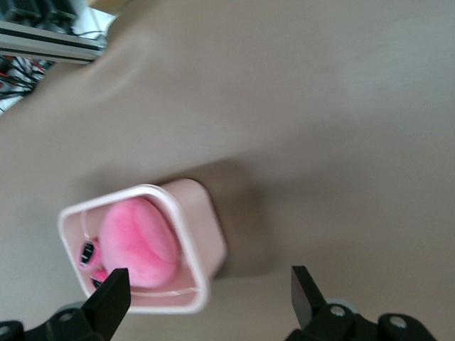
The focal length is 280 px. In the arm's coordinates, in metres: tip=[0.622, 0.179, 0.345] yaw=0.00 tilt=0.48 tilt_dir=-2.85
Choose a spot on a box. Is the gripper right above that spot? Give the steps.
Box: at (206, 235)
Spot straight below the gripper: (312, 160)
Offset right in the image ≈ -0.161 m
Offset up in the image ≈ -0.135 m
Image right, in the arm's axes = (cos(yaw), sin(yaw)) = (cos(0.00), sin(0.00)) = (1.000, 0.000)
Image up, in the arm's axes = (-sin(yaw), cos(yaw)) = (0.000, 1.000)
Move = offset right × image right + offset up × image up = -0.161 × (1.000, 0.000) + (-0.135) × (0.000, 1.000) = (-0.161, -0.135) m
New position = tip + move = (0.622, 0.179) + (-0.161, -0.135) = (0.461, 0.044) m
Distance to move = √((-0.161)² + (-0.135)²) = 0.210 m
Lined up (within 0.02 m)? 0.210 ≥ 0.02, so no
